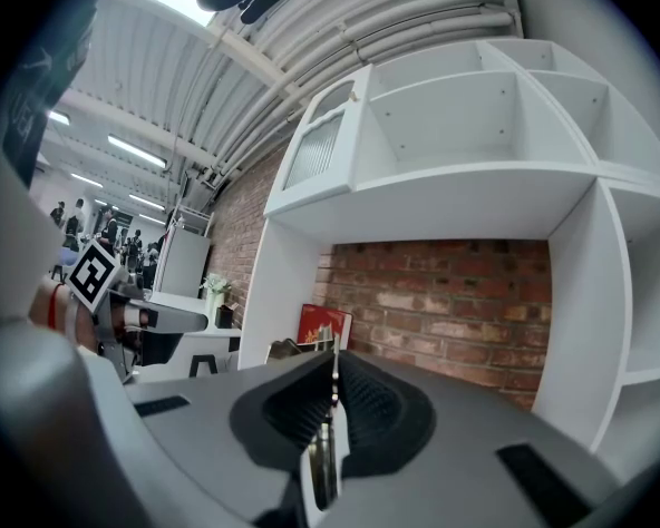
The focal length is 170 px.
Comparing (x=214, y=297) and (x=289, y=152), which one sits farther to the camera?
(x=214, y=297)

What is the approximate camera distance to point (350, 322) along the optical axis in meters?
0.455

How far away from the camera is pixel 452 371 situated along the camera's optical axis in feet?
1.089

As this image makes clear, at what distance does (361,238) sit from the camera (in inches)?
20.12

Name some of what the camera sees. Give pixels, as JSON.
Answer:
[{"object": "clip", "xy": [327, 447]}]

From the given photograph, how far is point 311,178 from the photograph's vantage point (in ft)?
1.155

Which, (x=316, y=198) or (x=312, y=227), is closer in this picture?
(x=316, y=198)

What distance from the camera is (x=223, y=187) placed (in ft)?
9.457

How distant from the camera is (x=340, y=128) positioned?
350 mm

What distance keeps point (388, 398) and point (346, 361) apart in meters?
0.040

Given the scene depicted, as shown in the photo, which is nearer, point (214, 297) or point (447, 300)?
point (447, 300)

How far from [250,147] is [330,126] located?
1976 mm

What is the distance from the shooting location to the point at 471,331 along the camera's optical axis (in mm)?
333

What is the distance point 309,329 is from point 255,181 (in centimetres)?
176.0

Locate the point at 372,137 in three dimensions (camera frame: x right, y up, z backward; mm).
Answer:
(104, 322, -357)

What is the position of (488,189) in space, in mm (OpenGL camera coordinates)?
(238, 115, -179)

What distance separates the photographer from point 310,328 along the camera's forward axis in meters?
0.496

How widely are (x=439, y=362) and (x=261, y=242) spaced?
0.602 m
